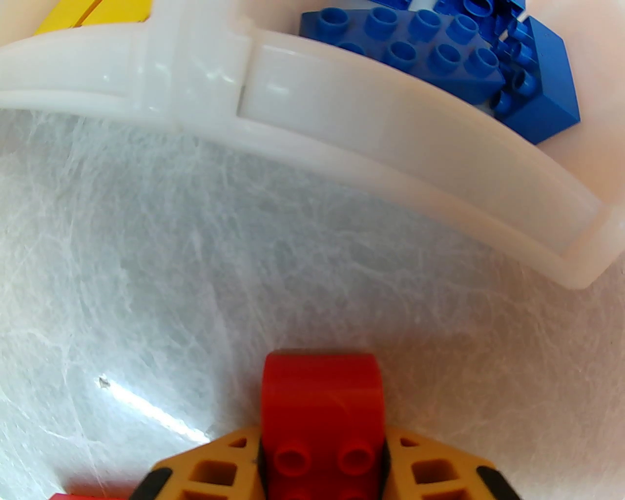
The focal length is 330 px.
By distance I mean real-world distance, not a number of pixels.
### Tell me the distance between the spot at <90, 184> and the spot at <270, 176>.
67 mm.

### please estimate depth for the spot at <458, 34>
79 mm.

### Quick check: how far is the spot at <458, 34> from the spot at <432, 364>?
111 mm.

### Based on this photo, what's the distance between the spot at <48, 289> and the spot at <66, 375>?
33 mm.

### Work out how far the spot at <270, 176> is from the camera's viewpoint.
97 mm.

